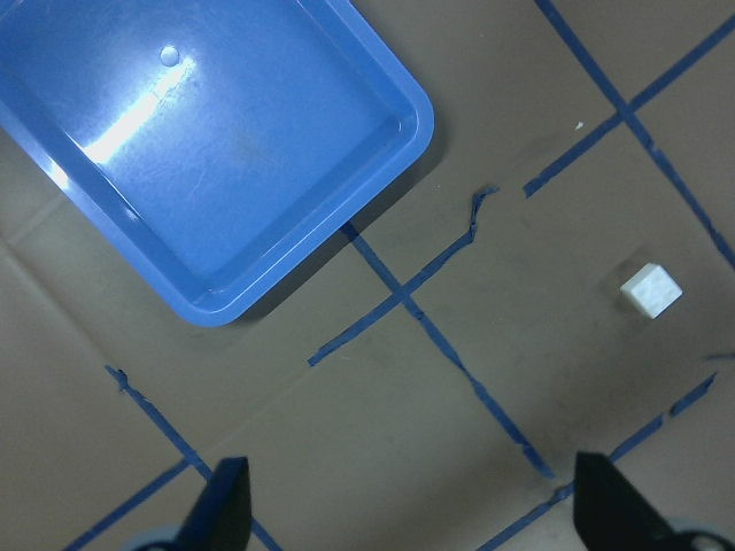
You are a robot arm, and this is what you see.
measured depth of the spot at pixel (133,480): 19.2 in
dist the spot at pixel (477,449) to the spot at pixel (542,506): 3.3 in
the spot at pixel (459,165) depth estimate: 17.7 in
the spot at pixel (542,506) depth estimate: 19.2 in
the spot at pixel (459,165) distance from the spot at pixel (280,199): 6.0 in
